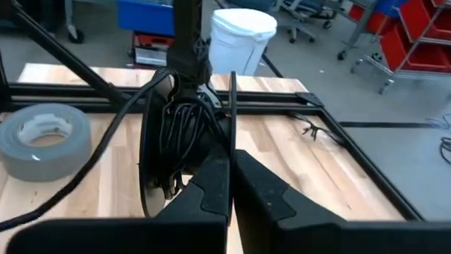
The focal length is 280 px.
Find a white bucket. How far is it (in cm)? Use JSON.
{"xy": [243, 27], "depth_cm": 170.1}
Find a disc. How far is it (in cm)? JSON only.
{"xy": [153, 196], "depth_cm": 11.9}
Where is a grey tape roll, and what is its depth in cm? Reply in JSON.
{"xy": [34, 163], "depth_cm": 39.6}
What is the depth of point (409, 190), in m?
1.764
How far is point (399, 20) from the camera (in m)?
2.798
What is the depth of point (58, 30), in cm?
240.8
